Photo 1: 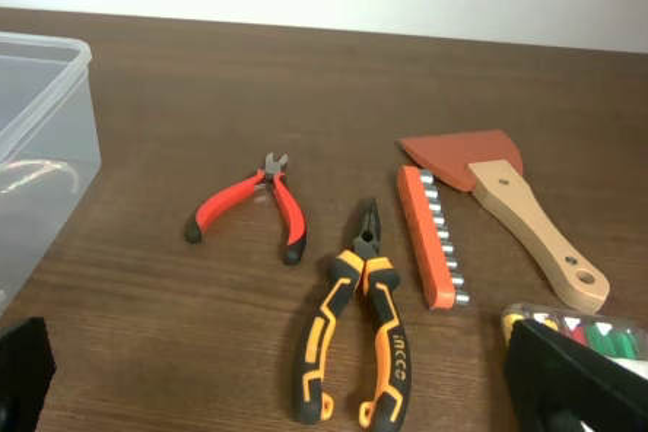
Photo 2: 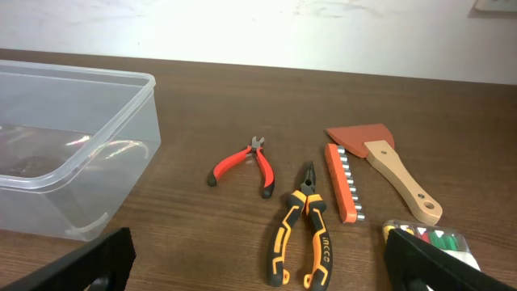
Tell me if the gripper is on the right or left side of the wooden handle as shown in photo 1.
Left
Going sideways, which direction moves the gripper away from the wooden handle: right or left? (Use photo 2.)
Left
